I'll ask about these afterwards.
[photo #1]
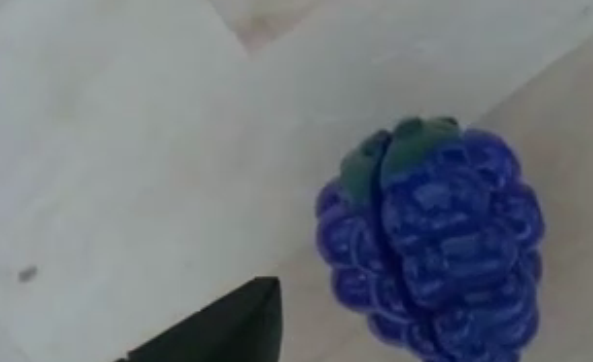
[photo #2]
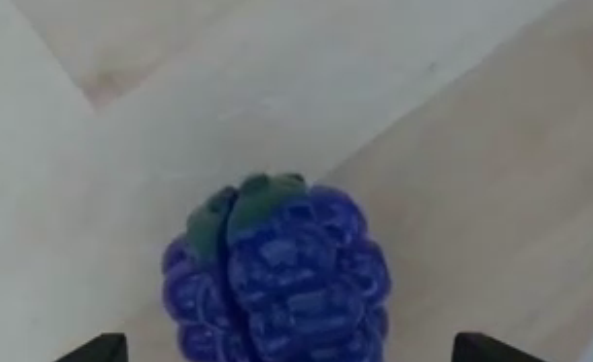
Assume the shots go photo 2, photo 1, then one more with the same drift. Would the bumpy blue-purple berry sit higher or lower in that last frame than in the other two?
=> higher
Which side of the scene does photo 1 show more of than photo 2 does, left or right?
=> left
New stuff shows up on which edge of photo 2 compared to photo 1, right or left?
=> right
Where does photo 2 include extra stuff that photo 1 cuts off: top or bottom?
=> top
